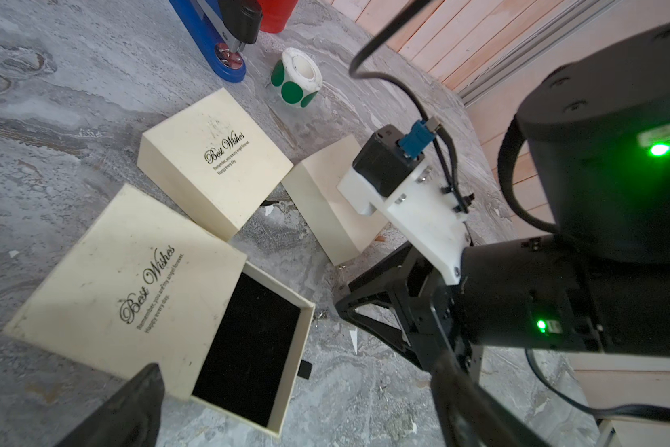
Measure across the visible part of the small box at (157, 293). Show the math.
Physical size ≈ 13.7 cm
Opposite edges: (63, 258), (303, 349)
Size in the image = sqrt((303 - 63)^2 + (349 - 258)^2) = 257 px
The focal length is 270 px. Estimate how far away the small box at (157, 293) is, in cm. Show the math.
Depth = focal length * physical size / size in the image = 270 * 13.7 / 257 = 14.4 cm
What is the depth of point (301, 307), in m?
0.192
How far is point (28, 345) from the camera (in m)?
0.130
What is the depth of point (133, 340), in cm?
12.5
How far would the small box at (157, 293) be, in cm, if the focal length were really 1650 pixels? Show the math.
Depth = focal length * physical size / size in the image = 1650 * 13.7 / 257 = 88.0 cm
